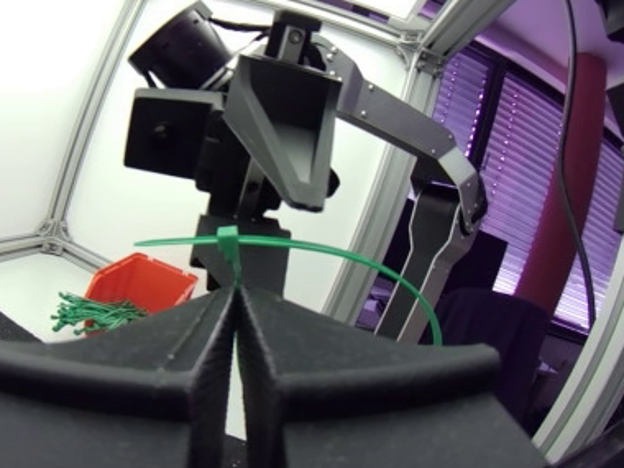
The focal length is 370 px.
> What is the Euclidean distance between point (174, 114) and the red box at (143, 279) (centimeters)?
59.8 cm
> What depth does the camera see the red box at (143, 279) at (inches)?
27.3 in
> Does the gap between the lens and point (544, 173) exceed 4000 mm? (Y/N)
N
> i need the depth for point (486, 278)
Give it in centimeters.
184.7 cm
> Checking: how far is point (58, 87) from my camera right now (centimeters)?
62.2 cm
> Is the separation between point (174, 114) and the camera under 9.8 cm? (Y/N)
N
